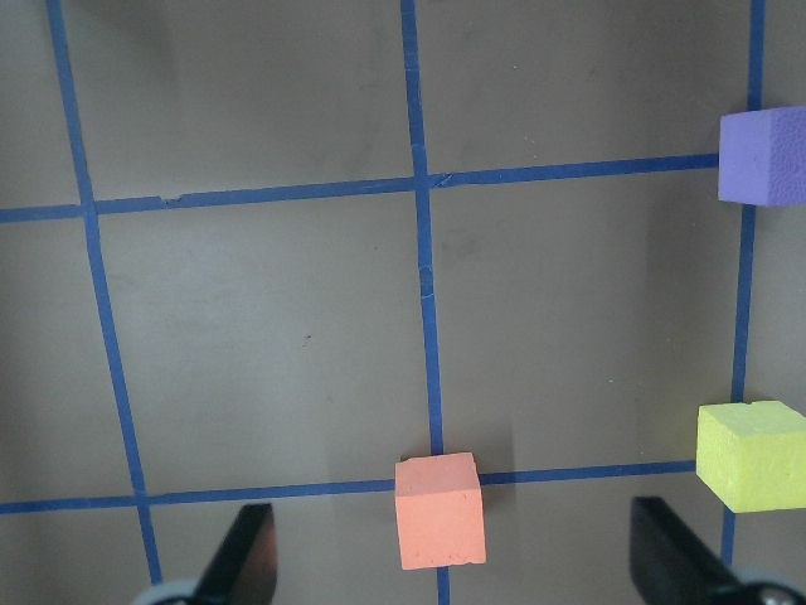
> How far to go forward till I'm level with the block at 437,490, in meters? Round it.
0.25 meters forward.
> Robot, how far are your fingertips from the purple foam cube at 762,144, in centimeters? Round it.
That's about 34 centimeters.
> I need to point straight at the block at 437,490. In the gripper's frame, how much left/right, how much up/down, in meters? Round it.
You'd move 0.01 meters right and 0.10 meters down.
